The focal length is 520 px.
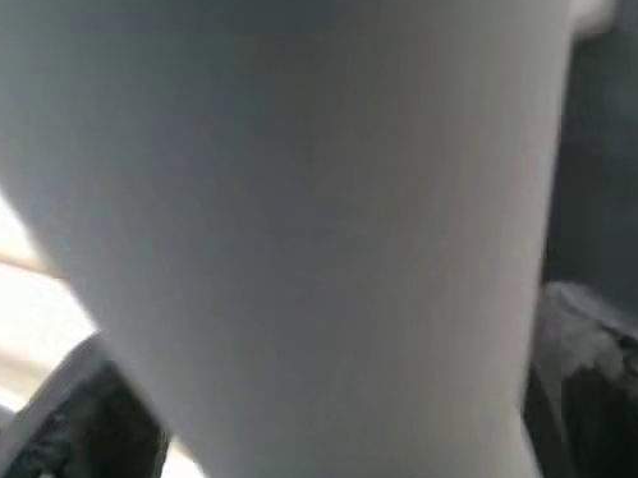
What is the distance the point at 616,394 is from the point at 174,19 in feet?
0.23

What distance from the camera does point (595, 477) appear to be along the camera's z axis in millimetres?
70

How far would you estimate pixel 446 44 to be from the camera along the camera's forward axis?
52 millimetres

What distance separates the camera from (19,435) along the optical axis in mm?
62

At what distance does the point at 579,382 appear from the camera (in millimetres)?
74

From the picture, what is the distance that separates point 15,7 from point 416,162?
3.9 cm

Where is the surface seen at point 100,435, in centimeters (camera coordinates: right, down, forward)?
(-2.8, 2.5, 6.5)

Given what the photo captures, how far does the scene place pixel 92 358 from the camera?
0.07 meters

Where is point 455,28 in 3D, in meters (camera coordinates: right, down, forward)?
(0.014, -0.021, 0.052)

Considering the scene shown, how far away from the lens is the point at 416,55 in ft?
0.16

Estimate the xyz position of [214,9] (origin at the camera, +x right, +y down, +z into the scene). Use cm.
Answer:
(-0.9, -1.9, 4.4)

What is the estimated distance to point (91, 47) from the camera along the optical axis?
46 mm

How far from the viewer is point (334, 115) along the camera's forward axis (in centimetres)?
4.8

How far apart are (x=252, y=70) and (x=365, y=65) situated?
1.0 cm

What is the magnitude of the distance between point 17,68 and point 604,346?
7.8cm

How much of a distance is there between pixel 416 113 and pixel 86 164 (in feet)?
0.11

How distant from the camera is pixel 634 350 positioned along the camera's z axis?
0.224 ft
